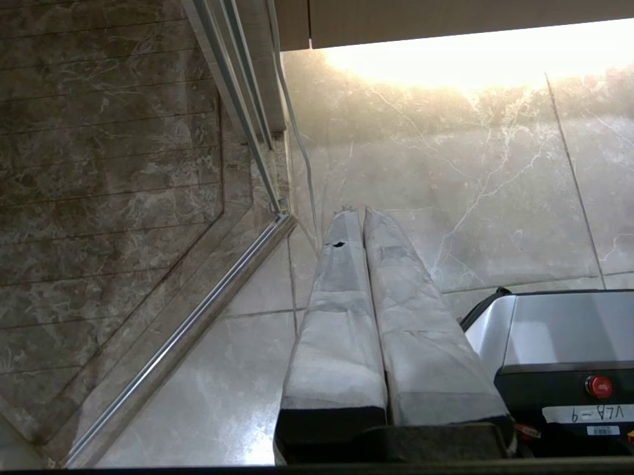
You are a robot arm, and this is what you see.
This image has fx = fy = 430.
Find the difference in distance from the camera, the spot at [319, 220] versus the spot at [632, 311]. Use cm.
Around 26.5 cm.
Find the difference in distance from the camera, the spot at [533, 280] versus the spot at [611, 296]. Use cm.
Around 25.4 cm.
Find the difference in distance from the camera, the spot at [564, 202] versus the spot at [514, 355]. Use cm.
Around 30.9 cm.
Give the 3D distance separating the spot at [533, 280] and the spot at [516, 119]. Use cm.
Around 33.9 cm.
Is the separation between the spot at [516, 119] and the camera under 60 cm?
Nope.
